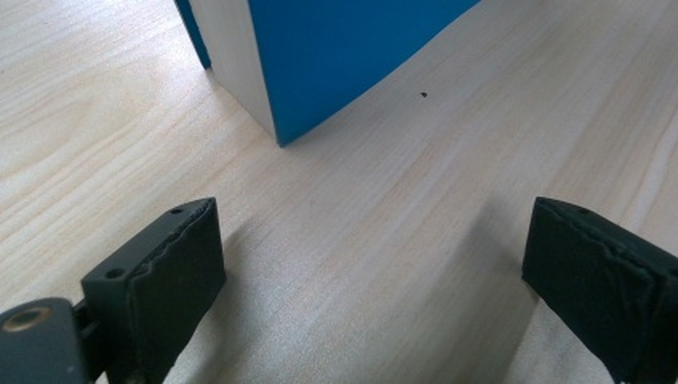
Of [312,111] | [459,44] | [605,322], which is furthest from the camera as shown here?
[459,44]

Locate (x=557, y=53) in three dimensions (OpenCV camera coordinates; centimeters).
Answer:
(9.1, -5.8, 14.4)

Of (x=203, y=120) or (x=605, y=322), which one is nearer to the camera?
(x=605, y=322)

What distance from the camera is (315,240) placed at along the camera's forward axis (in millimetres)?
106

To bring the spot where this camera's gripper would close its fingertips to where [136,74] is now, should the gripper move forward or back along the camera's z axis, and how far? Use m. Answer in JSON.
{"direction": "forward", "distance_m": 0.024}

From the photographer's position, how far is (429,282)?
100 millimetres

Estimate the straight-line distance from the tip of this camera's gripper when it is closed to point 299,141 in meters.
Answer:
0.036

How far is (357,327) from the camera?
0.309 ft

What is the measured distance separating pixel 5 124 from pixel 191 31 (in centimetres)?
7.7

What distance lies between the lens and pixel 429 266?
10.2cm

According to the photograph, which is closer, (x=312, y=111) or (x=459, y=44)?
(x=312, y=111)

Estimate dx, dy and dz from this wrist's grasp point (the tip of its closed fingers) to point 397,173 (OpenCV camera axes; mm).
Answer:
(10, -14, 3)

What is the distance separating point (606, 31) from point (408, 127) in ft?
0.347

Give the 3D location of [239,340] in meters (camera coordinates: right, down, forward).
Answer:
(-0.027, 0.040, 0.093)

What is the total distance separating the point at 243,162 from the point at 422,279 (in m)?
0.069

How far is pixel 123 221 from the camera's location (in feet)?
0.355

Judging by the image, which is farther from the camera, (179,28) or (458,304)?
(179,28)

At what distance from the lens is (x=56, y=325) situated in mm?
50

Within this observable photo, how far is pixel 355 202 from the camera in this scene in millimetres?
112

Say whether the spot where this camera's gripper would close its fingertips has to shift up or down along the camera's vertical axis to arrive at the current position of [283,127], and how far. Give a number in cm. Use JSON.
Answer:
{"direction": "up", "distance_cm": 2.9}

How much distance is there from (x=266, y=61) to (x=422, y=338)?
8.5 cm

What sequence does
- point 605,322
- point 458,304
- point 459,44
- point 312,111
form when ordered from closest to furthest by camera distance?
1. point 605,322
2. point 458,304
3. point 312,111
4. point 459,44

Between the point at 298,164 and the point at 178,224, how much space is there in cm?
5.3

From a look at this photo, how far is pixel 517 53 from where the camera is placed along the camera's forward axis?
0.472 feet

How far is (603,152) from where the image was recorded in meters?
0.121

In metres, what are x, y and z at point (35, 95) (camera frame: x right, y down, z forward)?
(-0.117, -0.037, 0.132)
